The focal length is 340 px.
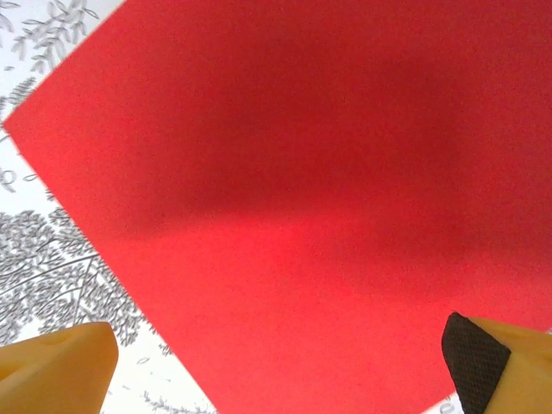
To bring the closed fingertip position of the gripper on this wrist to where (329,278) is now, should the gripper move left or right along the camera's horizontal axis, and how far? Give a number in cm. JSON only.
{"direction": "right", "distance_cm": 1.8}

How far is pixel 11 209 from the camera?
0.470 ft

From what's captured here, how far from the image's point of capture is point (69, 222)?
0.459ft

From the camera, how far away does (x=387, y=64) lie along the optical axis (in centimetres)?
12.1

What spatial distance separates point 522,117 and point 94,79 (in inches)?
6.37

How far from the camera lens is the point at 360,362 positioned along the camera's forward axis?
0.127 meters

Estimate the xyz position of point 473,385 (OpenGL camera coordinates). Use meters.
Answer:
(0.048, -0.044, -0.082)

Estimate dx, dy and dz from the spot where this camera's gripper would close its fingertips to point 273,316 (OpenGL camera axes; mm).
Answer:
(-3, -7, -37)

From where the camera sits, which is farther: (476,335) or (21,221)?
(21,221)

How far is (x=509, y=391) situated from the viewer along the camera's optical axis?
7.0 centimetres

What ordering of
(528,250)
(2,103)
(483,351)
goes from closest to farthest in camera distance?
(483,351) → (528,250) → (2,103)

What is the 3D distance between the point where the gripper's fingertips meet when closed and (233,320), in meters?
0.045

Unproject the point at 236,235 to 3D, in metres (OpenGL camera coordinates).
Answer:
(-0.016, -0.011, -0.131)

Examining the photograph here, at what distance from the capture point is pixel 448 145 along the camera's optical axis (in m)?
0.119

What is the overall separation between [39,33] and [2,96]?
0.031 meters

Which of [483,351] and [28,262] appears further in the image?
[28,262]

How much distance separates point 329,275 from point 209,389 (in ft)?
0.224

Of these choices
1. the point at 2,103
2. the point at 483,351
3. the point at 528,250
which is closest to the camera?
the point at 483,351

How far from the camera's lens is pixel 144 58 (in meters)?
0.132

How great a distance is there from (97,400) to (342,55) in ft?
0.431

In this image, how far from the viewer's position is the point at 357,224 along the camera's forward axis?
12.5 centimetres

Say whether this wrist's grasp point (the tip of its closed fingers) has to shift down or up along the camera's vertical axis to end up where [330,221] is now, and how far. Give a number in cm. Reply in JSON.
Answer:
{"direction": "up", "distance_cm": 3.0}

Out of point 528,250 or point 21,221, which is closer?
point 528,250

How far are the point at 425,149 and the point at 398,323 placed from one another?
64mm

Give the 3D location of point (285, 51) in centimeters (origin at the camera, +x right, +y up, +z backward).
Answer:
(0.3, 5.8, -12.5)

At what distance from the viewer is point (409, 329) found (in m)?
0.124

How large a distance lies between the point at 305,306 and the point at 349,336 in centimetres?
2.0
